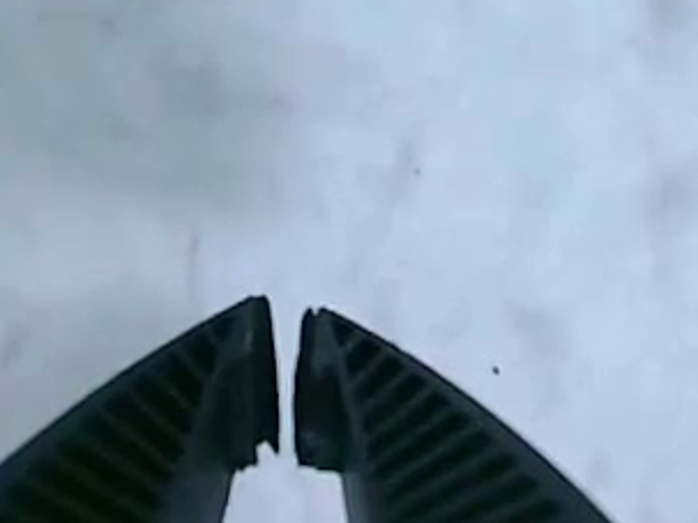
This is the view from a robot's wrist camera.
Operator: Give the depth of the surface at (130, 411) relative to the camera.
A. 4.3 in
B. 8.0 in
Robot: A
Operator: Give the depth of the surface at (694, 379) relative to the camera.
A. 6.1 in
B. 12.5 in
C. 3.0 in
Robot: A
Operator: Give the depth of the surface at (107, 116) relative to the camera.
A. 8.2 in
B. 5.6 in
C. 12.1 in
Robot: B
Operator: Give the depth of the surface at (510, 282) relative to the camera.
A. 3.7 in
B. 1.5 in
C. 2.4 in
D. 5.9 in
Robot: D
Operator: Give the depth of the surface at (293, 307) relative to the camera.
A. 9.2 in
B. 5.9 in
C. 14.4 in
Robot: B
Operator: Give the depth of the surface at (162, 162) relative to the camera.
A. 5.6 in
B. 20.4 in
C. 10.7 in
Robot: A
